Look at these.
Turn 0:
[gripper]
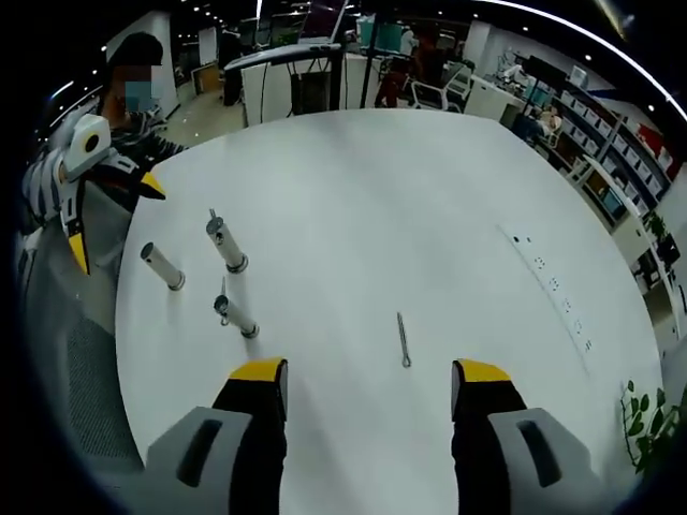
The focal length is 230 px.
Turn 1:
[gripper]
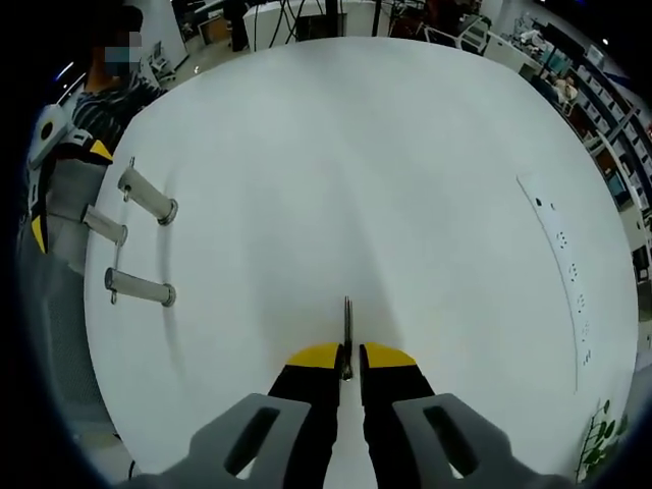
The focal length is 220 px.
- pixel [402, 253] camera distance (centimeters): 14.2
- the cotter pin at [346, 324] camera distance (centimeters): 12.6
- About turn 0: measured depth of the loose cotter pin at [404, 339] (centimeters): 19.9
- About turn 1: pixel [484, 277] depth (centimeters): 13.6
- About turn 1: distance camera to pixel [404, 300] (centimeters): 13.2
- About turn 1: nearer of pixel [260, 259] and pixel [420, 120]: pixel [260, 259]
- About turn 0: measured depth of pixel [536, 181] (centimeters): 42.8
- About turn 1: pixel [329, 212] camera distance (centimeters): 15.1
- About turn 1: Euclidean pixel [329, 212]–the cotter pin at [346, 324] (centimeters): 7.7
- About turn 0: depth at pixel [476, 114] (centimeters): 240.4
